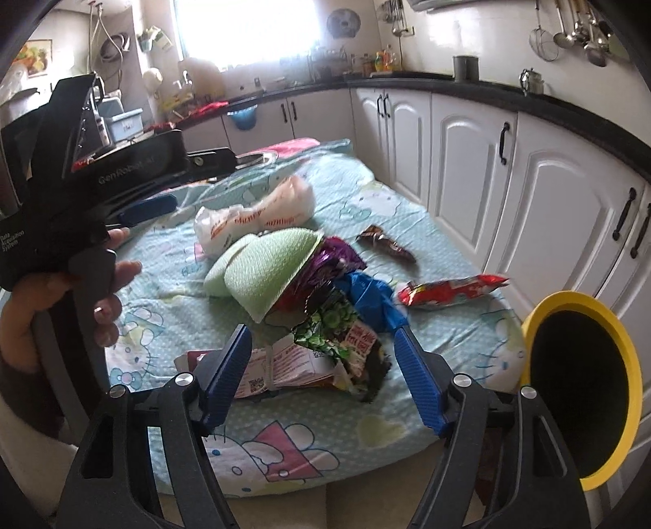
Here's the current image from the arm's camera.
point (499, 189) distance from lens: 23 inches
distance camera to point (427, 74): 36 inches
depth at point (274, 138): 56 inches
